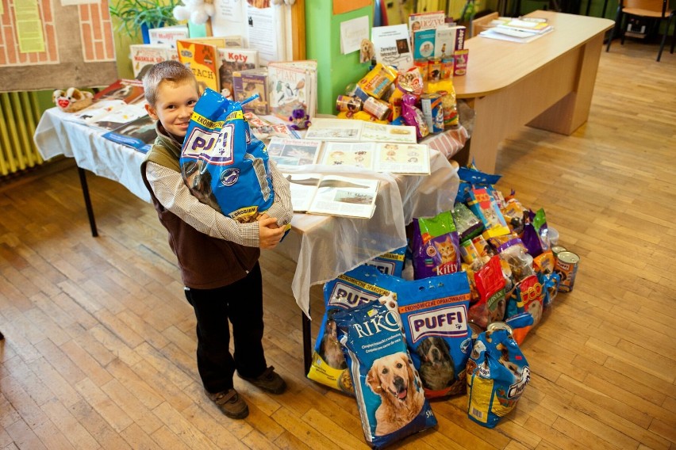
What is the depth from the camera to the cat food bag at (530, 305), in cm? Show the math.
Opposite edges: (531, 274), (521, 344)
Actual size parallel to the image plane ≈ 27.6 cm
Apparent size = √((531 − 521)² + (344 − 274)²) = 71 px
Focal length ≈ 600 px
Depth = focal length × actual size ÷ apparent size = 600 × 27.6 ÷ 71 = 233.2 cm
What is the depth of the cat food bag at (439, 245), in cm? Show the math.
Opposite edges: (439, 213), (439, 275)
Actual size parallel to the image plane ≈ 24.3 cm
Apparent size = 275 − 213 = 62 px
Depth = focal length × actual size ÷ apparent size = 600 × 24.3 ÷ 62 = 235.2 cm
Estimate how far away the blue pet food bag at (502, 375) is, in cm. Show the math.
Opposite edges: (493, 323), (493, 428)
Actual size parallel to the image plane ≈ 34.7 cm
Apparent size = 428 − 323 = 105 px
Depth = focal length × actual size ÷ apparent size = 600 × 34.7 ÷ 105 = 198.3 cm
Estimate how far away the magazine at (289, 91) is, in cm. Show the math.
Opposite edges: (287, 62), (287, 119)
Actual size parallel to the image plane ≈ 24.0 cm
Apparent size = 119 − 62 = 57 px
Depth = focal length × actual size ÷ apparent size = 600 × 24.0 ÷ 57 = 252.6 cm
